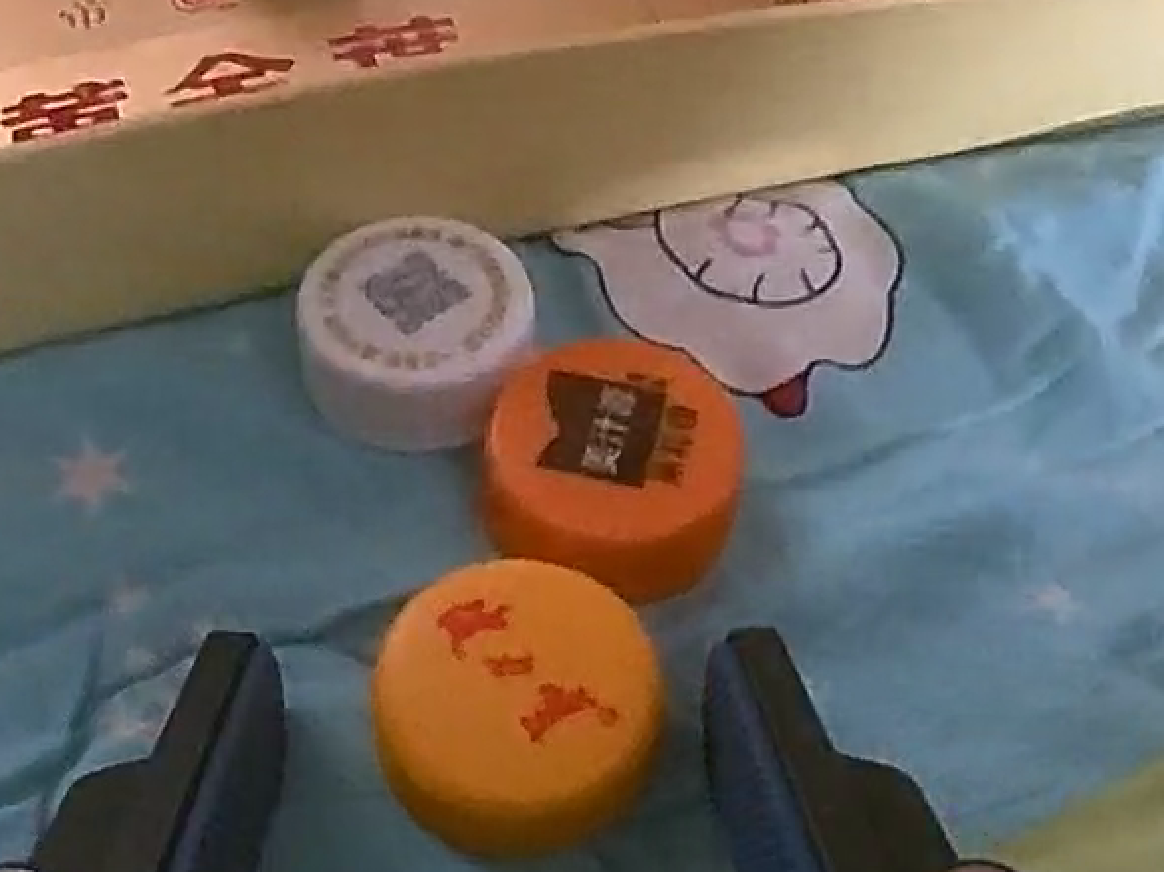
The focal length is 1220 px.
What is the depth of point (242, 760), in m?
0.10
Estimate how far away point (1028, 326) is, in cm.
16.2
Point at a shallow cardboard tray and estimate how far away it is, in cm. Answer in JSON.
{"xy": [437, 175], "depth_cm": 15.7}
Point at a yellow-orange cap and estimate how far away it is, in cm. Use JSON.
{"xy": [516, 736], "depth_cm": 11.3}
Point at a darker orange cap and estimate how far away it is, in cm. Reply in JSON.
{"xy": [611, 466], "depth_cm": 13.3}
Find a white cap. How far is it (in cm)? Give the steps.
Location: (423, 327)
Edge pixels: (296, 334), (538, 334)
Size in pixels = 538 - 296 = 242 px
Physical size ≈ 2.9 cm
Depth = focal length · physical size / size in pixels = 1220 · 2.9 / 242 = 14.6 cm
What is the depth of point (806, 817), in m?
0.09
